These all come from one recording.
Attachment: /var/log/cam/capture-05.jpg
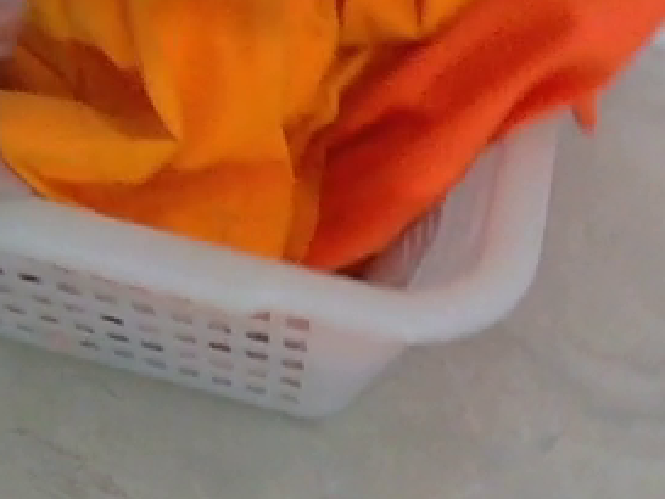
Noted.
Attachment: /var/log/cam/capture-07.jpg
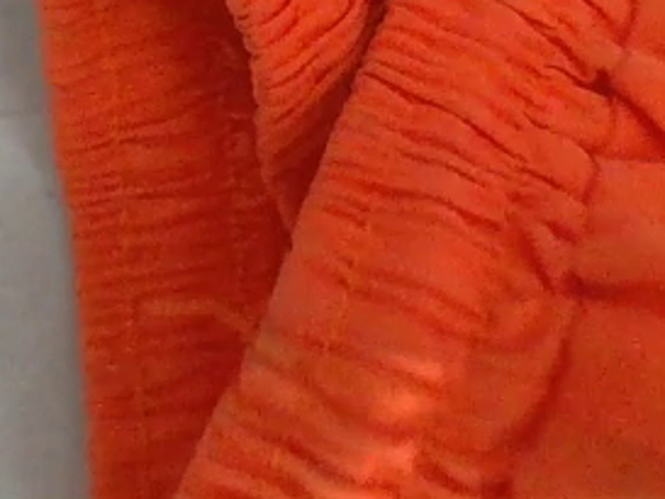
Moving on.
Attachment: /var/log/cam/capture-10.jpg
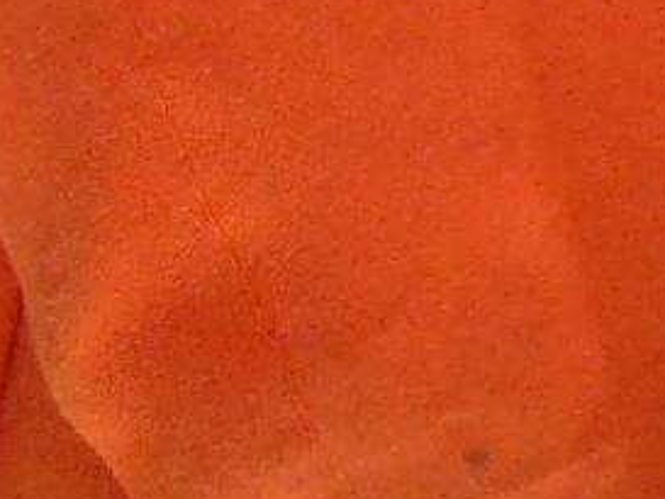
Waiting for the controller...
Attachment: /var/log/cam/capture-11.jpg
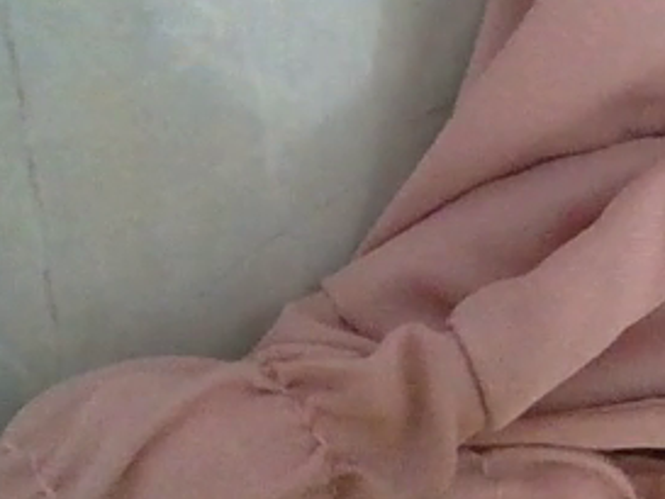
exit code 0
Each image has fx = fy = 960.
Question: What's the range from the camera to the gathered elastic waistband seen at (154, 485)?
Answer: Approximately 6.7 cm.

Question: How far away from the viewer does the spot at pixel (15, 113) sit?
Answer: It's roughly 6.7 cm from the lens.

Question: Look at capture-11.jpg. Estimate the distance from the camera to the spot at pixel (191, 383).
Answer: I'd estimate 7.1 cm.

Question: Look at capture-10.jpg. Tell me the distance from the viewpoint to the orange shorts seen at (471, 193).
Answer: Close to 7.7 cm.

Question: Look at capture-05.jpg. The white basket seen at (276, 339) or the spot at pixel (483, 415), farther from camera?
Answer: The spot at pixel (483, 415), by depth.

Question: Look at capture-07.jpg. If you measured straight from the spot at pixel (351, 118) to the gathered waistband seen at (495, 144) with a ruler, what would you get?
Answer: About 2.2 cm apart.

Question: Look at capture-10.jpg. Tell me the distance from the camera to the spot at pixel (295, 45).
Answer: Close to 7.5 cm.

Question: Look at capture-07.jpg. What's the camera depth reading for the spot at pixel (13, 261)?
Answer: 17.0 cm.

